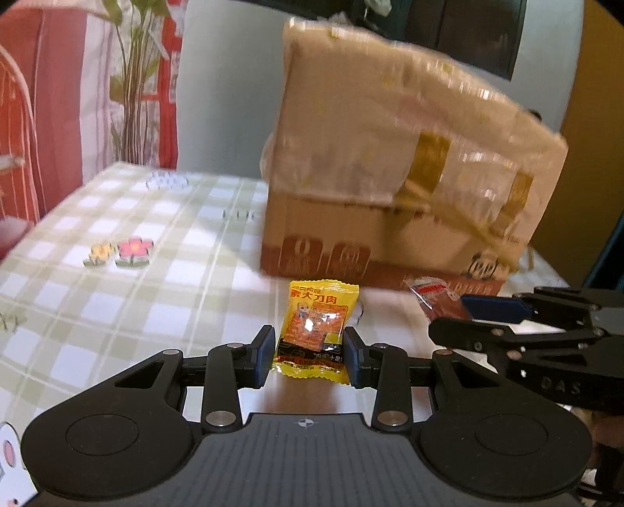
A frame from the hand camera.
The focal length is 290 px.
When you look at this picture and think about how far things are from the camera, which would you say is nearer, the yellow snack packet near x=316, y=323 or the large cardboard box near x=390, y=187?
The yellow snack packet
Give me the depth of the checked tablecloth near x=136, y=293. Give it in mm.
228 millimeters
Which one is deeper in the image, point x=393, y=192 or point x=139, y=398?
Point x=393, y=192
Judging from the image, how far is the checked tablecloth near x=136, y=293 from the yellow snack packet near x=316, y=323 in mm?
173 millimeters
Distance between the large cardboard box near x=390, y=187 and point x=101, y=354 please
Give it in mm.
260 millimeters
